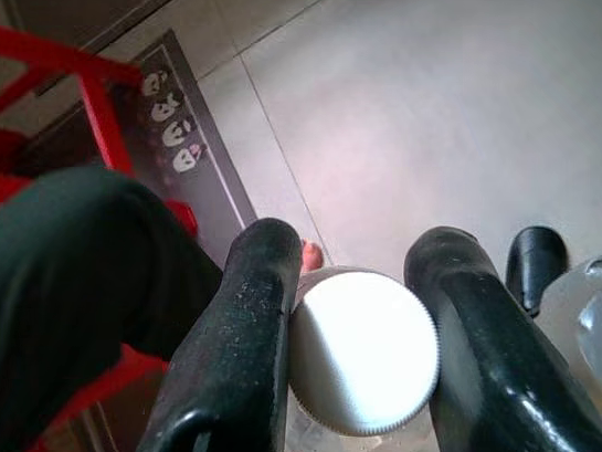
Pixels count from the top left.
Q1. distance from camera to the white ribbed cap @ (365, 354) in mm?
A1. 74

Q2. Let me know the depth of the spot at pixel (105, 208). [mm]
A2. 308

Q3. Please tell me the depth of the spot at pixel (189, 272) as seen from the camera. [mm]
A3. 363

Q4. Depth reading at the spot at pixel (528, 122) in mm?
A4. 594

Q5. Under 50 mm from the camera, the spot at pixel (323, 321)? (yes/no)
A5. No.

